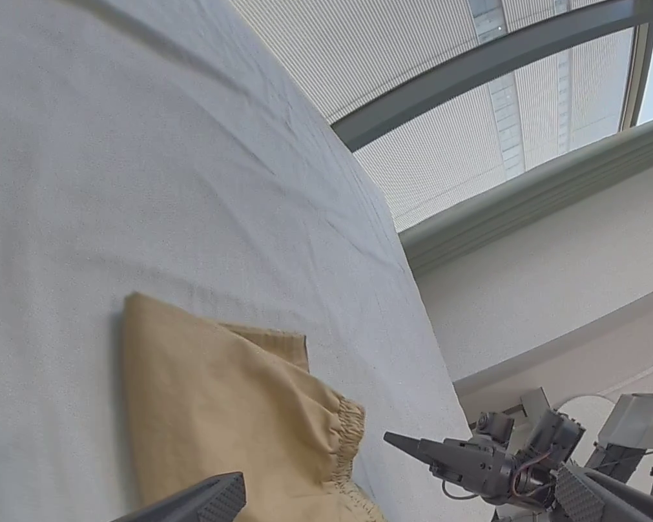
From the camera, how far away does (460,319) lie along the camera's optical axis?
1924 mm

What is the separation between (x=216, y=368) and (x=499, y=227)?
2020mm

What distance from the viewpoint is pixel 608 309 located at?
1488 mm

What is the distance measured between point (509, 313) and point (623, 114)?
4.922 feet

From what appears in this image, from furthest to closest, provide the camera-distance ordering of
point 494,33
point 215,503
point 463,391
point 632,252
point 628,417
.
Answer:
point 463,391 > point 632,252 > point 494,33 > point 628,417 > point 215,503

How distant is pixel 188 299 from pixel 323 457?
190 mm

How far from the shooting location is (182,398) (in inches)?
7.84

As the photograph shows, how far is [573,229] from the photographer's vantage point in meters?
1.747

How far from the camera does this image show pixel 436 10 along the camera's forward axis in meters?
1.102

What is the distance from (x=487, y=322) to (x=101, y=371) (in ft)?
6.587

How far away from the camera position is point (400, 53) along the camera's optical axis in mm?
1251

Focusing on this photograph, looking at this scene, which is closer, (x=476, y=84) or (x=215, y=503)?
(x=215, y=503)

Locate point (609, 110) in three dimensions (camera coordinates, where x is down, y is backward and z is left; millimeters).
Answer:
(-973, -1465, -1603)

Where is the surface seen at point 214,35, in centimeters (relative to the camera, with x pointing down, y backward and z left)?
(-46.5, -63.0, 24.4)

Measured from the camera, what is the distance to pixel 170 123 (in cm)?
38.5

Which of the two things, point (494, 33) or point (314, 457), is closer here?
point (314, 457)

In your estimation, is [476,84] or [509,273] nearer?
[476,84]

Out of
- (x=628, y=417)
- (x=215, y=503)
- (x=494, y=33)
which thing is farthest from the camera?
(x=494, y=33)

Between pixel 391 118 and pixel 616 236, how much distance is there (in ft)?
5.162

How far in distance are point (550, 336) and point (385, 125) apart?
1481mm

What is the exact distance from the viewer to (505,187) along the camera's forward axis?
1.662 meters

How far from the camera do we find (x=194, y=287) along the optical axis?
1.012 feet

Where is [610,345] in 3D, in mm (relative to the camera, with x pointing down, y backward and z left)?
(590, -1873, -2108)
